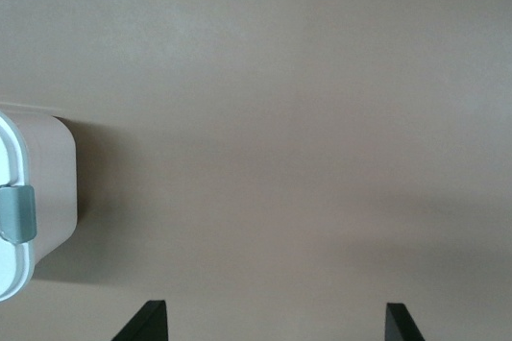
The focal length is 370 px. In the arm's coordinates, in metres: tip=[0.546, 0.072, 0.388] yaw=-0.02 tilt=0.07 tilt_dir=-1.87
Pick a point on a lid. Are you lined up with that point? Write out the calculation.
Lid: pixel (15, 199)
Going straight down, the gripper lands at: (299, 169)
Error right in the picture: about -0.311 m
Error up in the picture: about -0.006 m
Picture right, in the arm's axes = (cos(yaw), sin(yaw)) = (cos(-0.02), sin(-0.02)) = (1.000, -0.020)
Picture up, in the arm's axes = (-sin(yaw), cos(yaw)) = (0.020, 1.000)
Move = error right * picture right + error up * picture up = -0.311 * (1.000, -0.020) + (-0.006) * (0.020, 1.000) = (-0.311, 0.000) m
Goal = tip + move = (0.546, 0.072) + (-0.311, 0.000) = (0.235, 0.072) m
Distance to move = sqrt((-0.311)^2 + 0.000^2) = 0.311 m
Lined up (within 0.02 m)? 0.311 >= 0.02, so no
